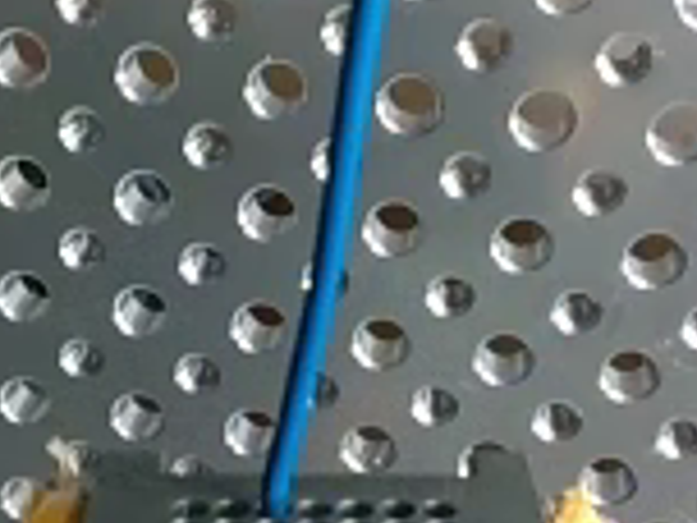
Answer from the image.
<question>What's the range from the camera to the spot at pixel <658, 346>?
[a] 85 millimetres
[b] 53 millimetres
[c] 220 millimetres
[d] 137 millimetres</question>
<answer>c</answer>
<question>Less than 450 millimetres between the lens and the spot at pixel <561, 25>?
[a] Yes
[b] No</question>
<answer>a</answer>
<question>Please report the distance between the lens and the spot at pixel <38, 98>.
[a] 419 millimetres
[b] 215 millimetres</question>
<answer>b</answer>
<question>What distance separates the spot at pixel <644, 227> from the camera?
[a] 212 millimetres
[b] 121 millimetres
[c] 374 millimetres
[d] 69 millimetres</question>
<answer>a</answer>
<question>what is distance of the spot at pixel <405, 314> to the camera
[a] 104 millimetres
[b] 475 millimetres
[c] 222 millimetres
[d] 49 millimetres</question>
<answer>c</answer>
